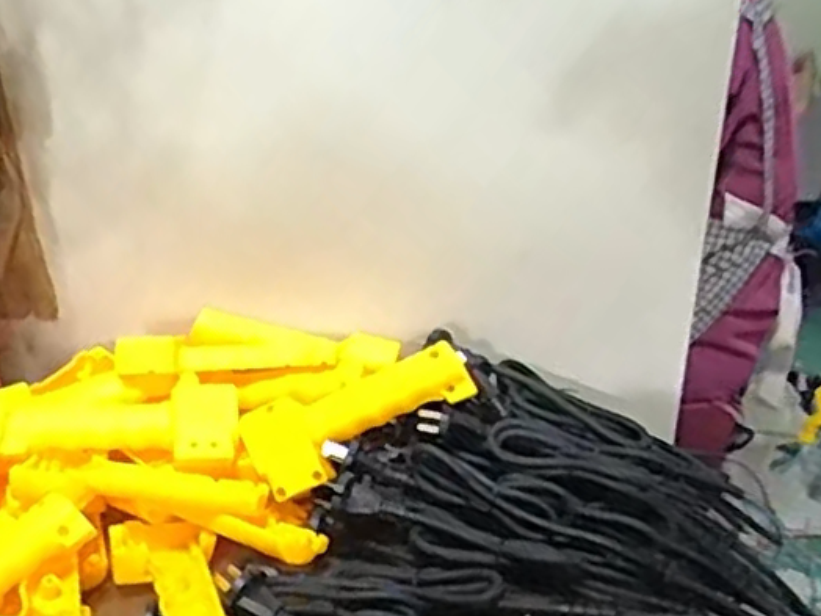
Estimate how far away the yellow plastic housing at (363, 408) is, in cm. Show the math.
Edges: (249, 464), (473, 381)
Physical size ≈ 16.6 cm
Size in the image = √((473 − 249)² + (464 − 381)²) = 239 px
Focal length ≈ 900 px
Depth = focal length × physical size / size in the image = 900 × 16.6 / 239 = 62.5 cm
